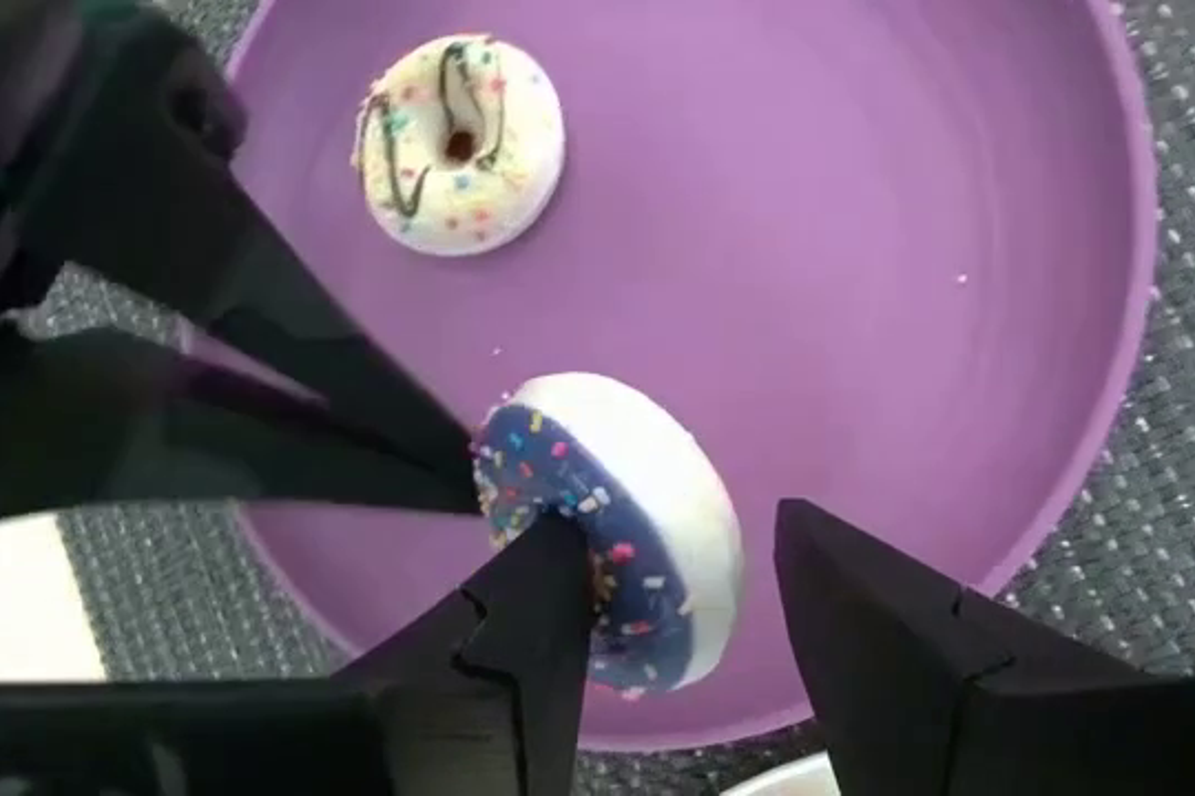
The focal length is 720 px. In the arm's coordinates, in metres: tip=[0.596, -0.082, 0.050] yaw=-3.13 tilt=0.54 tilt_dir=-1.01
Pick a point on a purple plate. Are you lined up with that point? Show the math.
Purple plate: at (837, 250)
Where the gripper would land: (683, 525)
Error right in the image ≈ 0.024 m
Error up in the image ≈ 0.052 m
Image right, in the arm's axes = (cos(yaw), sin(yaw)) = (cos(-3.13), sin(-3.13)) = (-1.000, -0.012)
Image up, in the arm's axes = (-sin(yaw), cos(yaw)) = (0.012, -1.000)
Move = error right × image right + error up × image up = 0.024 × (-1.000, -0.012) + 0.052 × (0.012, -1.000) = (-0.023, -0.052) m
Target = tip + move = (0.596, -0.082) + (-0.023, -0.052) = (0.573, -0.134) m
Length of the move = √((-0.023)² + (-0.052)²) = 0.057 m
Lined up (within 0.02 m)? 0.057 ≥ 0.02, so no
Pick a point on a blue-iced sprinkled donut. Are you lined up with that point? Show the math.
Blue-iced sprinkled donut: at (585, 454)
Where the gripper would land: (683, 525)
Error right in the image ≈ -0.007 m
Error up in the image ≈ 0.010 m
Image right, in the arm's axes = (cos(yaw), sin(yaw)) = (cos(-3.13), sin(-3.13)) = (-1.000, -0.012)
Image up, in the arm's axes = (-sin(yaw), cos(yaw)) = (0.012, -1.000)
Move = error right × image right + error up × image up = -0.007 × (-1.000, -0.012) + 0.010 × (0.012, -1.000) = (0.007, -0.010) m
Target = tip + move = (0.596, -0.082) + (0.007, -0.010) = (0.603, -0.092) m
Length of the move = √(0.007² + (-0.010)²) = 0.012 m
Lined up (within 0.02 m)? 0.012 < 0.02, so yes
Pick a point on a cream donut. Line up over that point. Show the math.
Cream donut: at (459, 153)
Where the gripper would land: (683, 525)
Error right in the image ≈ -0.055 m
Error up in the image ≈ 0.077 m
Image right, in the arm's axes = (cos(yaw), sin(yaw)) = (cos(-3.13), sin(-3.13)) = (-1.000, -0.012)
Image up, in the arm's axes = (-sin(yaw), cos(yaw)) = (0.012, -1.000)
Move = error right × image right + error up × image up = -0.055 × (-1.000, -0.012) + 0.077 × (0.012, -1.000) = (0.056, -0.076) m
Target = tip + move = (0.596, -0.082) + (0.056, -0.076) = (0.652, -0.158) m
Length of the move = √(0.056² + (-0.076)²) = 0.094 m
Already lined up (within 0.02 m)? 0.094 ≥ 0.02, so no
